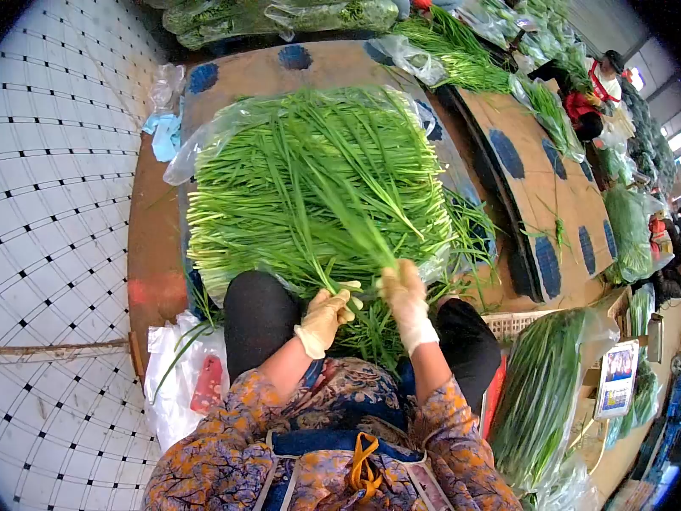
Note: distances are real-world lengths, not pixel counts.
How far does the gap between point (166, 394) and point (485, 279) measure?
1.109m

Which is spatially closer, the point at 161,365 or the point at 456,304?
the point at 161,365

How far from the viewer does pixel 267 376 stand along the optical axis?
1.139ft

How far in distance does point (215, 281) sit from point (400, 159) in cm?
47.2

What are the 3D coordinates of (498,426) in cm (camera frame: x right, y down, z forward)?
(41.8, 43.2, 48.1)

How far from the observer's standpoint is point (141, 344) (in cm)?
69.7

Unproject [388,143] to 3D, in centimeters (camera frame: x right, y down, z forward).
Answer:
(11.0, -25.5, 55.3)

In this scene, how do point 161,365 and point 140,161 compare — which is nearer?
point 161,365

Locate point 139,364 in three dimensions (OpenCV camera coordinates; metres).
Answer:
(-0.718, 0.378, 0.669)

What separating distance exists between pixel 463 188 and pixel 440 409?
74.3cm

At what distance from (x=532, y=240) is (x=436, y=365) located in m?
0.728

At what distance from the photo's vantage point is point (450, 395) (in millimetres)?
321

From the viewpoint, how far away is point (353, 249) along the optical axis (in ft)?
1.617

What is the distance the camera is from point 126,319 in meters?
0.679

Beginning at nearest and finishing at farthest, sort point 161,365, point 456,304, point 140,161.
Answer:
point 161,365, point 456,304, point 140,161

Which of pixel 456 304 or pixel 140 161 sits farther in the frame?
pixel 140 161

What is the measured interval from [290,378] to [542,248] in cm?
94.0

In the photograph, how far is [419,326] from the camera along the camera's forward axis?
0.365 metres

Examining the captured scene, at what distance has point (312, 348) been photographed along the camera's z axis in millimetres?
381

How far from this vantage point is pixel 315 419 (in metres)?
0.359

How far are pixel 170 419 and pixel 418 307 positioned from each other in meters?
0.625

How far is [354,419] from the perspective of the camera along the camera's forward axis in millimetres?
375

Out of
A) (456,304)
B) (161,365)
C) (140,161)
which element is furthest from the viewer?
(140,161)
